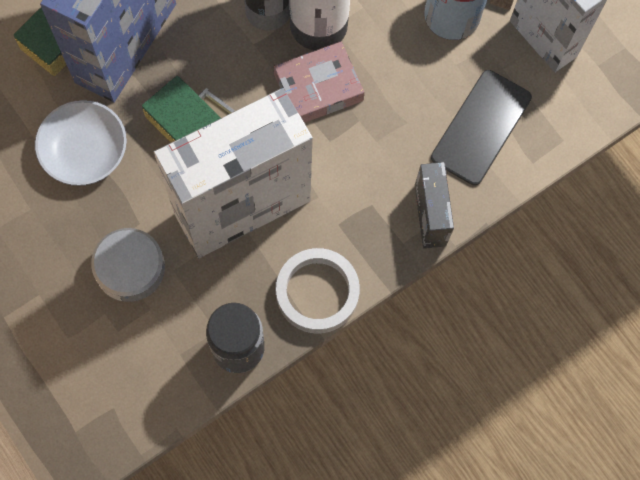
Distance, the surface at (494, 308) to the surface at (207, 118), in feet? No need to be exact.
3

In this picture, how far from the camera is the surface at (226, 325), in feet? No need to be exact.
4

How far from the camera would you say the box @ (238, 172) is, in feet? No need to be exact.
4

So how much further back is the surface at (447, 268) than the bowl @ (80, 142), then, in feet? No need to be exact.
2

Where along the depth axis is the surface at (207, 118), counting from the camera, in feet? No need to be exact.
5

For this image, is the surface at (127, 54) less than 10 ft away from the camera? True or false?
true

